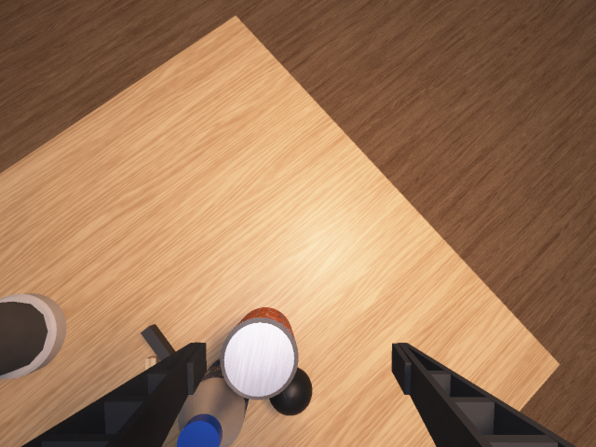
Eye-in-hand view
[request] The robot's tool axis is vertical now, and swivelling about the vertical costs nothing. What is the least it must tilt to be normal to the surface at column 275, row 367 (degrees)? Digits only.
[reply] 0
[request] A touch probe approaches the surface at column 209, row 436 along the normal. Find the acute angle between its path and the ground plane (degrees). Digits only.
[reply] 90
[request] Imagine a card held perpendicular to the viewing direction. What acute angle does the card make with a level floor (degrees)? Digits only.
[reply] 11
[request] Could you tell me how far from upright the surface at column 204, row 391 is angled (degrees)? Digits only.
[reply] 26
